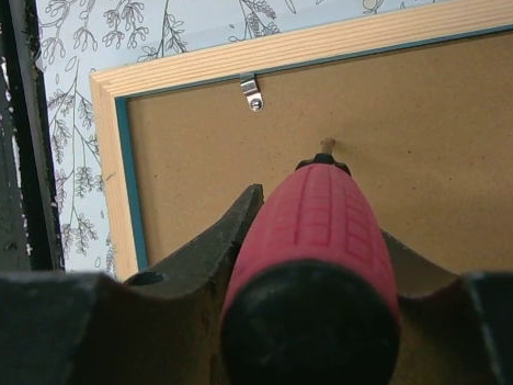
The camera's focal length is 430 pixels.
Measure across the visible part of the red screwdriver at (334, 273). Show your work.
Actual size ~ 2.8 cm
Endpoints: (232, 273), (392, 273)
Size in the image = 392 - 232 = 160 px
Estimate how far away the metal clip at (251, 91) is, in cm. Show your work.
Actual size ~ 1.9 cm
Endpoints: (244, 74), (259, 110)
Size in the image = sqrt((259 - 244)**2 + (110 - 74)**2) = 39 px
Distance from the camera = focal length * actual size / size in the image = 430 * 1.9 / 39 = 20.9 cm
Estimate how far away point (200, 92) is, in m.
0.222
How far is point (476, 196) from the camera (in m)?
0.190
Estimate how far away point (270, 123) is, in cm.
21.3
